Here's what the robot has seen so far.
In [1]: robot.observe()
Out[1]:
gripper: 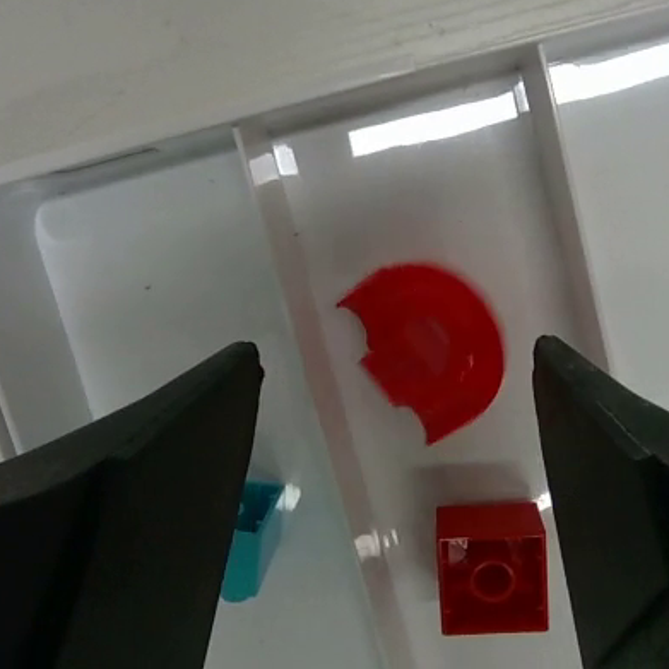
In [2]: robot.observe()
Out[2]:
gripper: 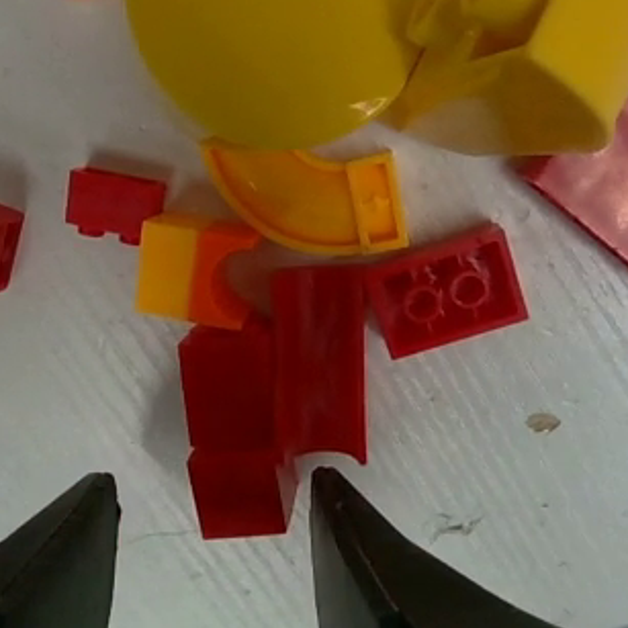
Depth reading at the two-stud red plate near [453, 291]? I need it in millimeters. 136 millimetres
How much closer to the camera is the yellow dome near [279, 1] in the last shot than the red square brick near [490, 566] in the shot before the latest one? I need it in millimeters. 101 millimetres
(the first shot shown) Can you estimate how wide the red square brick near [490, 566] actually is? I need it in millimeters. 33 millimetres
